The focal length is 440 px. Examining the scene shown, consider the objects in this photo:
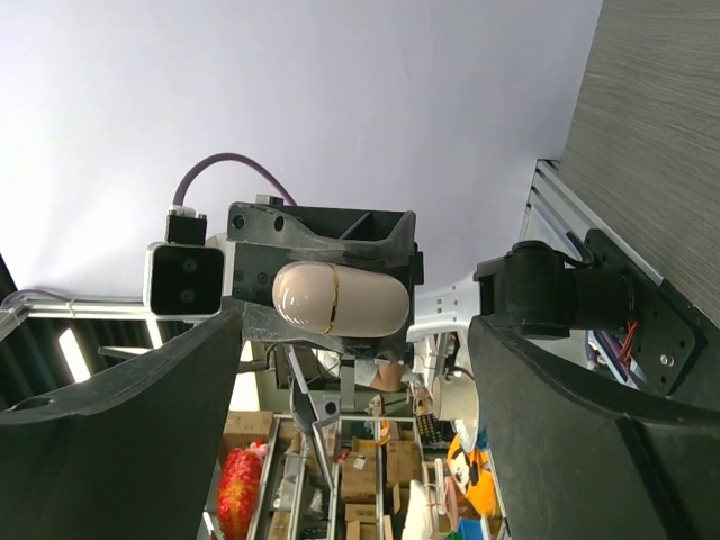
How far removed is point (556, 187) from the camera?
2.036ft

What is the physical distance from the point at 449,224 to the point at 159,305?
1.870 feet

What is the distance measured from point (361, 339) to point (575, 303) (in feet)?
1.06

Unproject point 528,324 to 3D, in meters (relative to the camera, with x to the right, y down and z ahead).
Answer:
(0.149, 0.049, 0.394)

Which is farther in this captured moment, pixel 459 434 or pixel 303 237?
pixel 459 434

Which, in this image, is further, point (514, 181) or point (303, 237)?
point (514, 181)

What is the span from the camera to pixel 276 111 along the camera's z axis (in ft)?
2.10

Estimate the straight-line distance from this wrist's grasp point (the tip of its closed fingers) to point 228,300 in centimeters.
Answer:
11.5

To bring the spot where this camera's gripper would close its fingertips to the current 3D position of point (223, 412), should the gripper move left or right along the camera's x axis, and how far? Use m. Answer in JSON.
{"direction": "left", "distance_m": 0.037}

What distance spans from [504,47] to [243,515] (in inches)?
136.77

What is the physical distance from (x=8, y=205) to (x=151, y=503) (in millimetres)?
839

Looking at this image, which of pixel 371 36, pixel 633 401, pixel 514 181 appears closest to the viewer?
pixel 633 401

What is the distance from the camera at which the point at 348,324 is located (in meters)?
0.14

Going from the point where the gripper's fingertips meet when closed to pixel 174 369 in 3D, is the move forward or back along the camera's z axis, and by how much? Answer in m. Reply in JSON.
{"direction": "back", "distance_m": 0.055}

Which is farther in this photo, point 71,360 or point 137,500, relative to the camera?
point 71,360

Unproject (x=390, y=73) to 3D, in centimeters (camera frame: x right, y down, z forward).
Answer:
(4.1, -27.6, 61.9)

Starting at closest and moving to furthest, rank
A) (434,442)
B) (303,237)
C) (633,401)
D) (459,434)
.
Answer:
1. (633,401)
2. (303,237)
3. (459,434)
4. (434,442)

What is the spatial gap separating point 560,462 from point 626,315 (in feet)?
1.31

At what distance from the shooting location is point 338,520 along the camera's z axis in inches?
135.34

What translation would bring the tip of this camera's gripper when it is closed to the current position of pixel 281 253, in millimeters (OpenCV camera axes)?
(-41, -27, 90)

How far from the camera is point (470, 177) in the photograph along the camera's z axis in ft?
2.30

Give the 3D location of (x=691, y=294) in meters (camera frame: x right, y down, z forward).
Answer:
(0.271, 0.020, 0.359)

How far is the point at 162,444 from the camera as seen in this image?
0.09m

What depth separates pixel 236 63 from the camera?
60.6 centimetres

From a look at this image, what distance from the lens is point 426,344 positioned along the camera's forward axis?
1416mm

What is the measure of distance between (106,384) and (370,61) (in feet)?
2.02

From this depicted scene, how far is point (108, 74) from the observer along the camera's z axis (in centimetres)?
60.8
